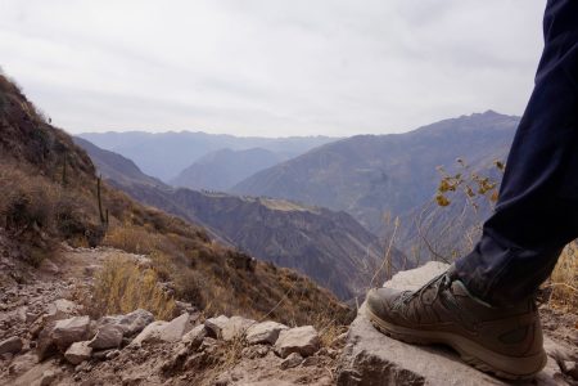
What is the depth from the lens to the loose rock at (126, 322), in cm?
310.7
